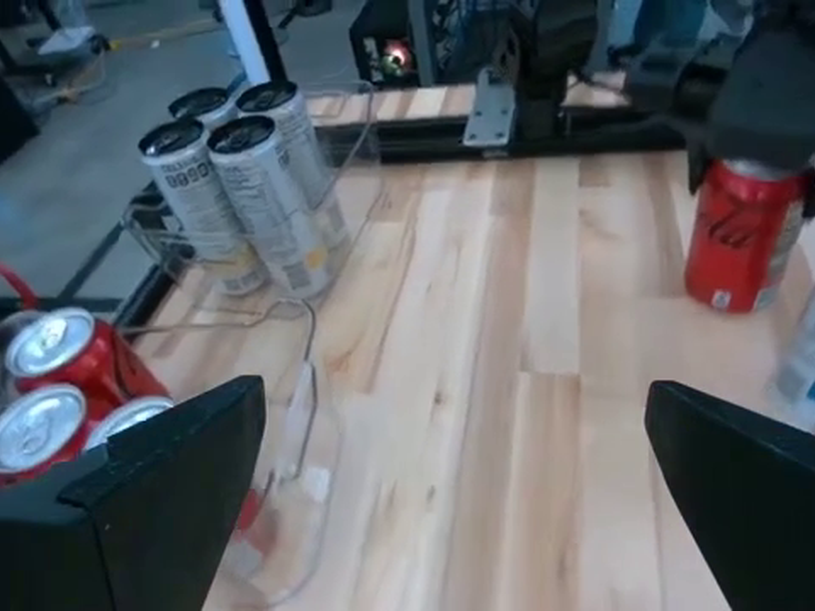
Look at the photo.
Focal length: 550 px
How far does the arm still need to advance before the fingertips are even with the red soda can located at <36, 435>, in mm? around 152 mm
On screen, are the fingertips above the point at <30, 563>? yes
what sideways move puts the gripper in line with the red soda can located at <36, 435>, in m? 0.209 m left
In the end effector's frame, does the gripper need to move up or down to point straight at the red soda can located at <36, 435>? down
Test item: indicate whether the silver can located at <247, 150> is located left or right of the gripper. left
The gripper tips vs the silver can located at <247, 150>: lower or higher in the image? lower
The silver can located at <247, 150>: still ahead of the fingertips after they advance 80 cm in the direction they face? no
